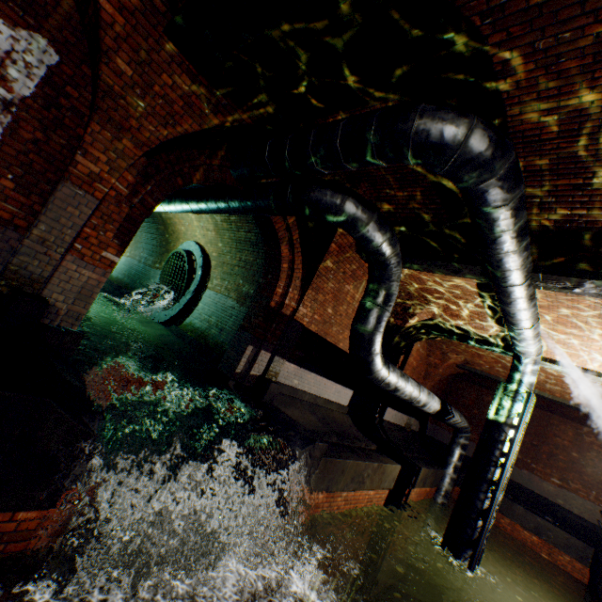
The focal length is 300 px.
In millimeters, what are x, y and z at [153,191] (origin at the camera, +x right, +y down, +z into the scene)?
(-2409, -1793, 4926)

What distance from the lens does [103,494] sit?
3.10m

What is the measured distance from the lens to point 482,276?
18.0ft

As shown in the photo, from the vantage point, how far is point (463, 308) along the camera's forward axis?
8531 mm

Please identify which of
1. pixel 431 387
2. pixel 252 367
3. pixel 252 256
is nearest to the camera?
pixel 252 367

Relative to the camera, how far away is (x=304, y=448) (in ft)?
17.5

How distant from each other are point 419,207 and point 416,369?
10.5m

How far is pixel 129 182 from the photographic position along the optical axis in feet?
14.9

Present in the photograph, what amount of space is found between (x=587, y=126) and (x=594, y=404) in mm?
11887

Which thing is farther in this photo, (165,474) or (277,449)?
(277,449)

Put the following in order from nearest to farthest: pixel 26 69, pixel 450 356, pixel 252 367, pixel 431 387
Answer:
1. pixel 26 69
2. pixel 252 367
3. pixel 450 356
4. pixel 431 387

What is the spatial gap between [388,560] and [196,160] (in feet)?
42.3

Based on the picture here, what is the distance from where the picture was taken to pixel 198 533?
162 inches

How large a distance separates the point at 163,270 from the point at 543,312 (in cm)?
1258

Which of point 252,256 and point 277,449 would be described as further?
point 252,256

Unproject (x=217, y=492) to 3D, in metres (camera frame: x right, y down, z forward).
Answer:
(-1.25, 2.88, 4.53)

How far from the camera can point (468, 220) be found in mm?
4777

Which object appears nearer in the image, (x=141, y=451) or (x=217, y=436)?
(x=141, y=451)

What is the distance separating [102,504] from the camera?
311cm

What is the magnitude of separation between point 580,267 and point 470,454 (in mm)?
15691

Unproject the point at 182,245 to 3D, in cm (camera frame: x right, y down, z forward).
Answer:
(-482, -229, 1230)

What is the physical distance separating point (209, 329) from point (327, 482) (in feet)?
18.2

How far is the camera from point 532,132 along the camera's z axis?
3.22m
